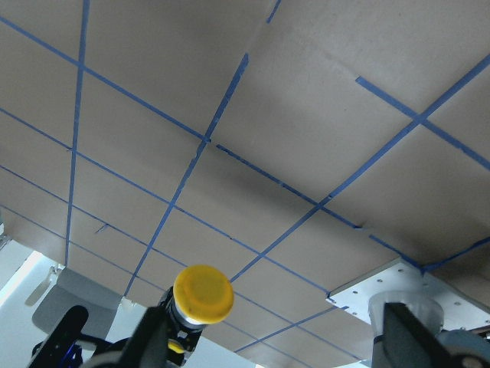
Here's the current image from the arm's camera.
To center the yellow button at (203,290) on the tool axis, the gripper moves 0.047 metres to the left and 0.042 metres down.
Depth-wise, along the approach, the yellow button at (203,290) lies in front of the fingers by 0.123 metres.
